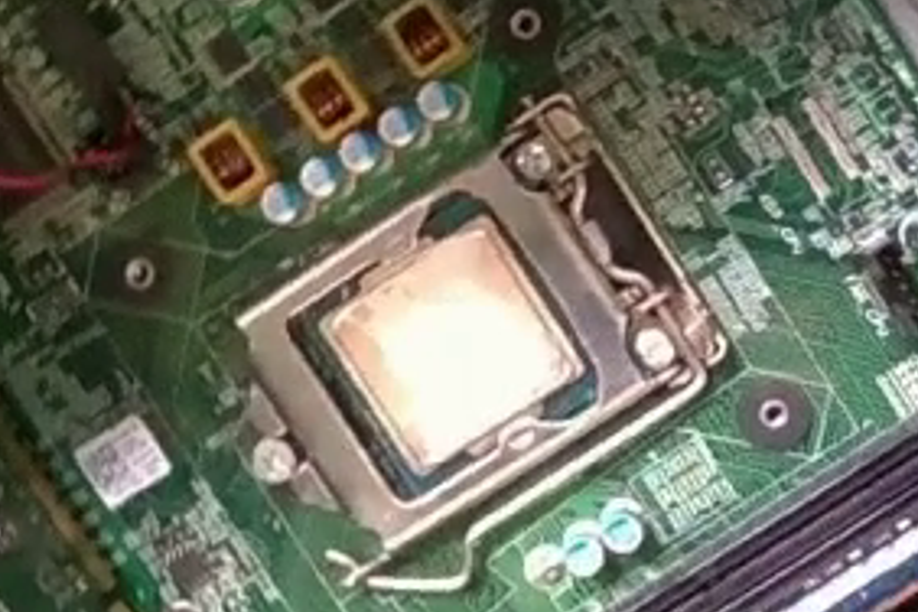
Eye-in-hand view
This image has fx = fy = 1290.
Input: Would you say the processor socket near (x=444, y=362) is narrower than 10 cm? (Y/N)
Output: Y
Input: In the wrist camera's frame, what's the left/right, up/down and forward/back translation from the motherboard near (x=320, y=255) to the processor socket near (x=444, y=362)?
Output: Right: 2.0 cm, down: 1.7 cm and back: 0.2 cm
